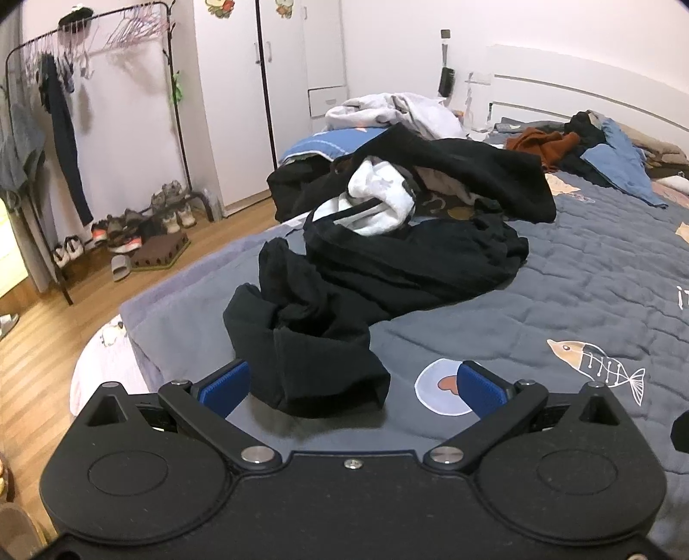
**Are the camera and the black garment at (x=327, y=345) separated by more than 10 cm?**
Yes

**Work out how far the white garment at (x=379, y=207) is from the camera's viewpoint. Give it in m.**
Approximately 0.451 m

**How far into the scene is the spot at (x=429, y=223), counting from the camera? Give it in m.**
Approximately 0.488 m

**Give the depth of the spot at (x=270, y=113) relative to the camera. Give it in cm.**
Approximately 168.0 cm

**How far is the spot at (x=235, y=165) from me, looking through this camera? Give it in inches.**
Approximately 66.0 in

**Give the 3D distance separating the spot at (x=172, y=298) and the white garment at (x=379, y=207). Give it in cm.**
Approximately 32.9 cm

